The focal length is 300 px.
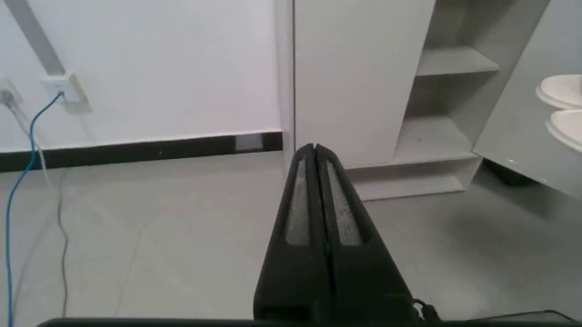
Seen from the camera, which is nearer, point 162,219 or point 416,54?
point 416,54

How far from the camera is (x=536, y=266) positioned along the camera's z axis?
1.966 feet

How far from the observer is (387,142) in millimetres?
593

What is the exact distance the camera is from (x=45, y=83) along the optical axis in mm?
638

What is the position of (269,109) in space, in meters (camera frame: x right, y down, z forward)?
(-0.049, -0.151, 0.769)

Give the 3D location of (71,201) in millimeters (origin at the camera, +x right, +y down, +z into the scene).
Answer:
(-533, 83, 722)

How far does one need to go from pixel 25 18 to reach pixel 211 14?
1.154 ft

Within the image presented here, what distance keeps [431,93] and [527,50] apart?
29.2 cm

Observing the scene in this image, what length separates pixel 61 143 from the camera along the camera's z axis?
756mm

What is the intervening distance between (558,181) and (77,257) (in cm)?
98.9

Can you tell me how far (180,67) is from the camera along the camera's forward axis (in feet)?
2.21

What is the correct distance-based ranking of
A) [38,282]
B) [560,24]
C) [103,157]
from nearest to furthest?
1. [560,24]
2. [38,282]
3. [103,157]

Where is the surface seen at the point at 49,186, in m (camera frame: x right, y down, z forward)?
(-0.613, 0.049, 0.754)

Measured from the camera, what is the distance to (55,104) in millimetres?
692

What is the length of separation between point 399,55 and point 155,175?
643 millimetres

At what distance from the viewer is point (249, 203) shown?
2.352ft

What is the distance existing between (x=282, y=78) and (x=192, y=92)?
10.20 inches

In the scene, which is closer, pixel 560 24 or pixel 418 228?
pixel 560 24

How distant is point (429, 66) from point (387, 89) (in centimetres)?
12.4

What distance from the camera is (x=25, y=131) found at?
2.381 ft

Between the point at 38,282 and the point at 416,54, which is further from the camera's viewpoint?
the point at 38,282

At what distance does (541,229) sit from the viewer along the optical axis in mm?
663

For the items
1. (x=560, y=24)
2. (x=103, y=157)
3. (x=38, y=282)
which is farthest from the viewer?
(x=103, y=157)
